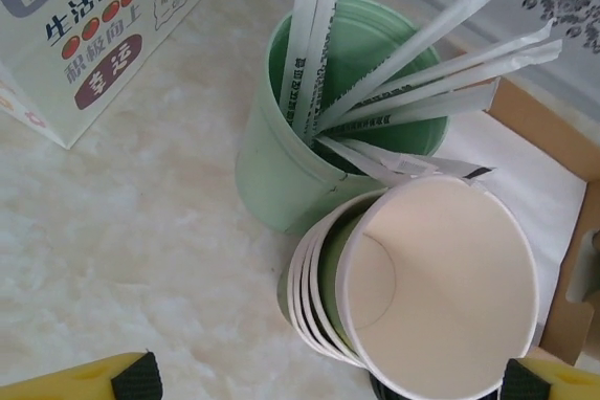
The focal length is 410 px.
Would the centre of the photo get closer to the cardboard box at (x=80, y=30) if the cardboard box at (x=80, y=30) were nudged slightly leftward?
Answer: no
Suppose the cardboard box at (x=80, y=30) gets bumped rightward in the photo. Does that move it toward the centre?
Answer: yes
